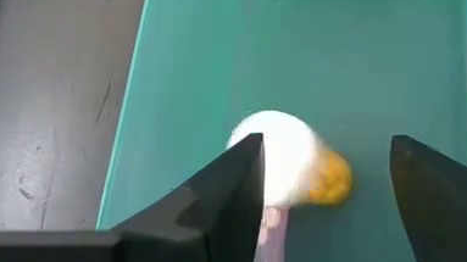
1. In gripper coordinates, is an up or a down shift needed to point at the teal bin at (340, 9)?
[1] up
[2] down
[1]
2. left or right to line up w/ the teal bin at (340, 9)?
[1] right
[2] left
[1]
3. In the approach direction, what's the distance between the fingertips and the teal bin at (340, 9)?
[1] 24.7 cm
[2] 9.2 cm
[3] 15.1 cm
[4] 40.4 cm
[2]
